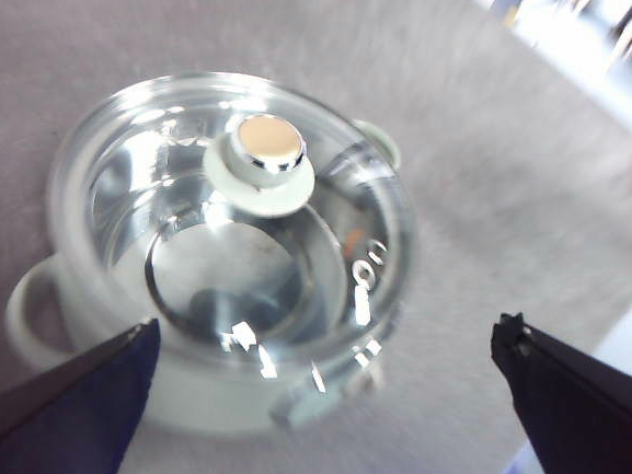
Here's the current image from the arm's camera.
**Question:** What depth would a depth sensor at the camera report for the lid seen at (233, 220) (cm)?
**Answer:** About 46.9 cm

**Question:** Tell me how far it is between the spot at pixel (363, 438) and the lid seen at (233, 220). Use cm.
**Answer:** About 22.3 cm

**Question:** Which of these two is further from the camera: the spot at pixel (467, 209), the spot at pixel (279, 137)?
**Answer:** The spot at pixel (467, 209)

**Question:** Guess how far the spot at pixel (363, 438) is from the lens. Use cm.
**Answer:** About 40.9 cm

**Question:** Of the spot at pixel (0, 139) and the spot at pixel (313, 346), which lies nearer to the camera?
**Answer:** The spot at pixel (313, 346)

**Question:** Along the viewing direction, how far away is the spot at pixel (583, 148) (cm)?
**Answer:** About 74.0 cm

